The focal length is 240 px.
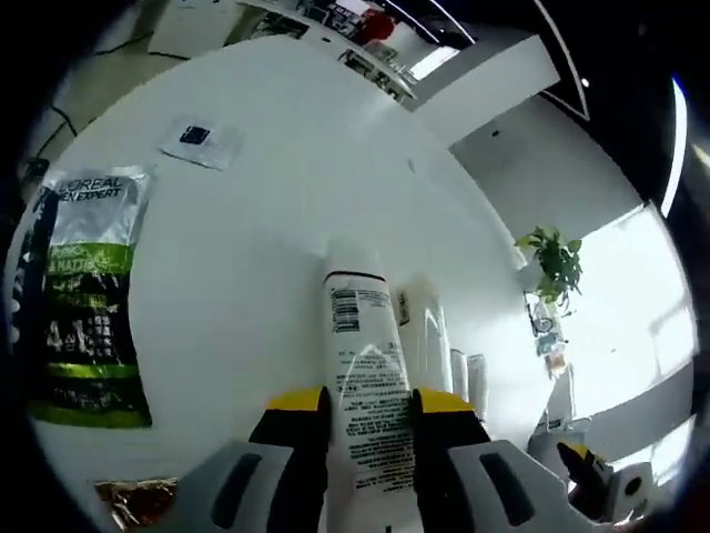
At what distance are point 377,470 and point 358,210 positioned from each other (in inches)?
8.58

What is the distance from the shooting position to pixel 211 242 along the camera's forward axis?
11.8 centimetres

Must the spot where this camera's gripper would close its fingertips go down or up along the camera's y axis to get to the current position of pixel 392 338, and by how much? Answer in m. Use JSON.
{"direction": "up", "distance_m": 0.020}

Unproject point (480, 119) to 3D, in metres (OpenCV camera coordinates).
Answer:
(1.319, -1.861, 1.987)

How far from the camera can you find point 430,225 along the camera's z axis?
345 millimetres

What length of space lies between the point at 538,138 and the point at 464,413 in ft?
11.510

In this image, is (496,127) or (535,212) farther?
(496,127)

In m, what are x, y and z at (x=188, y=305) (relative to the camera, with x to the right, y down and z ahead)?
(-0.094, 0.013, 0.097)

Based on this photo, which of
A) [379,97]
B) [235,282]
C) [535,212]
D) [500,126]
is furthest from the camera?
[500,126]

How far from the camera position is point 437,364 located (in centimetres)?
16.0

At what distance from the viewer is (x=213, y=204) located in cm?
12.6

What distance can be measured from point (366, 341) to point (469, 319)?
25.7 centimetres

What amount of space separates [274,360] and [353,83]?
0.682 m

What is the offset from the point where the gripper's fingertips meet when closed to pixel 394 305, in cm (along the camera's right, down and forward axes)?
(2.7, -2.9, 8.0)

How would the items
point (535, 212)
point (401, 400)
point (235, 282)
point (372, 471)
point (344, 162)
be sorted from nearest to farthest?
point (372, 471) < point (401, 400) < point (235, 282) < point (344, 162) < point (535, 212)

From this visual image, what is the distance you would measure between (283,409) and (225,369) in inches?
1.65

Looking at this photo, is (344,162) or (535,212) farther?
(535,212)

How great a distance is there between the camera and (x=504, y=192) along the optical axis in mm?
2381

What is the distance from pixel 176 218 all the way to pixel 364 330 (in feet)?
0.433

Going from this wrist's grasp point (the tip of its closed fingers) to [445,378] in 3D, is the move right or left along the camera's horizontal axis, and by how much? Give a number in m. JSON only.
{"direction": "right", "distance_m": 0.062}

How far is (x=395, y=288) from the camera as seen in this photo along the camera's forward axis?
222 millimetres

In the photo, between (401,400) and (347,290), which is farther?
(347,290)

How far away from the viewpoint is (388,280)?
21.9 centimetres

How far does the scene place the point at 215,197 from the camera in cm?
12.8

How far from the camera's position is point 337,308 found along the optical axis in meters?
0.126

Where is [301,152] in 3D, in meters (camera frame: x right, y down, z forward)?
(-0.066, -0.130, 0.206)

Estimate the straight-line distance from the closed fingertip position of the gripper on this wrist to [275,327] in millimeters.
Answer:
56
